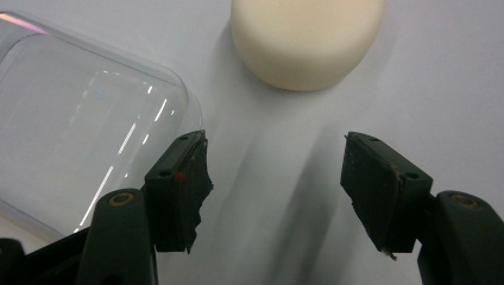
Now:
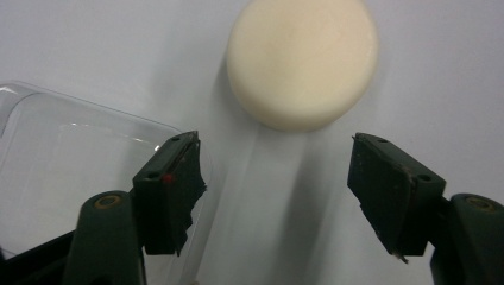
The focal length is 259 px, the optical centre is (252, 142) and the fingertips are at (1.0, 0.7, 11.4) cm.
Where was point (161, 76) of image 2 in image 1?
[167, 28]
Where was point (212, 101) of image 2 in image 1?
[214, 57]
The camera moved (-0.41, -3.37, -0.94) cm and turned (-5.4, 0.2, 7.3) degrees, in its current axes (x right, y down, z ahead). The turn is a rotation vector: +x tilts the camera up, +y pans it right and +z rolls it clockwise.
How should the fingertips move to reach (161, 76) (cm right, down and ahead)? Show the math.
Same point in image 1: (167, 28)
Lens distortion: small
Without the rotation = (167, 28) rotated by (5.4, -0.2, -7.3) degrees = (146, 10)
Parallax in y = 10 − 76 = -66 px
Pixels from centre = 10 − 142 = -132 px
Depth = (focal length × move down − pixels from centre × move ahead) ÷ parallax = (259 × (-3.37) − (-132) × (-0.94)) ÷ (-66) = (-872.83 − 124.08) ÷ (-66) = -996.91 ÷ (-66) = 15.1 cm
Right of the camera = (x − centre x) × depth ÷ focal length = (161 − 252) × 15.1 ÷ 259 = -5.3 cm
Down from the camera = (y − centre y) × depth ÷ focal length = (76 − 142) × 15.1 ÷ 259 = -3.8 cm
Offset = (right, down, depth) − fingertips = (-5.3, -3.8, 15.1) − (1.0, 0.7, 11.4) = (-6.3, -4.5, 3.7) cm
Between the fingers? no
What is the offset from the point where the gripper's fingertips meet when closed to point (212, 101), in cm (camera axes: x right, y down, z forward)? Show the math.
Same point in image 1: (214, 57)
Lens distortion: small
Without the rotation = (214, 57) rotated by (5.4, -0.2, -7.3) degrees = (199, 35)
Parallax in y = 35 − 101 = -66 px
Pixels from centre = 35 − 142 = -107 px
Depth = (focal length × move down − pixels from centre × move ahead) ÷ parallax = (259 × (-3.37) − (-107) × (-0.94)) ÷ (-66) = (-872.83 − 100.58) ÷ (-66) = -973.41 ÷ (-66) = 14.7 cm
Right of the camera = (x − centre x) × depth ÷ focal length = (212 − 252) × 14.7 ÷ 259 = -2.3 cm
Down from the camera = (y − centre y) × depth ÷ focal length = (101 − 142) × 14.7 ÷ 259 = -2.3 cm
Offset = (right, down, depth) − fingertips = (-2.3, -2.3, 14.7) − (1.0, 0.7, 11.4) = (-3.3, -3.0, 3.3) cm
Between the fingers? no
